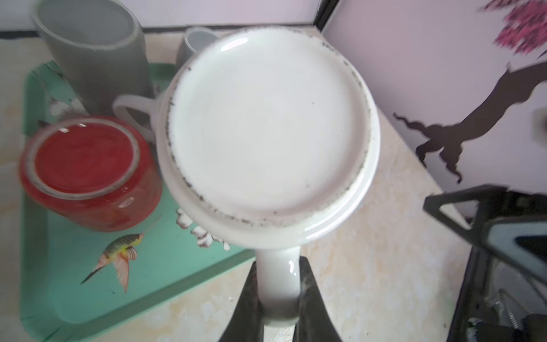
Q: Depth of the spot at pixel (400, 170) from the viewer? Reply in plain English.
A: The camera sees the spot at pixel (400, 170) at a depth of 19.1 in.
Q: What's the distance from my viewpoint to the spot at pixel (79, 312)? Reply in plain English.
A: The spot at pixel (79, 312) is at a depth of 7.0 in.
Q: Which would the camera see as farther away: the spot at pixel (198, 280) or the spot at pixel (297, 271)? Reply in plain English.
A: As for the spot at pixel (198, 280) and the spot at pixel (297, 271), the farther away is the spot at pixel (198, 280).
Q: Quick one: depth of the spot at pixel (393, 318)? Reply in plain English.
A: In this image, the depth of the spot at pixel (393, 318) is roughly 12.2 in.
Q: Seen from the camera, which is farther off, the spot at pixel (475, 274) or the spot at pixel (300, 119)? Reply in plain English.
A: In terms of distance to the camera, between the spot at pixel (475, 274) and the spot at pixel (300, 119) the larger belongs to the spot at pixel (475, 274).
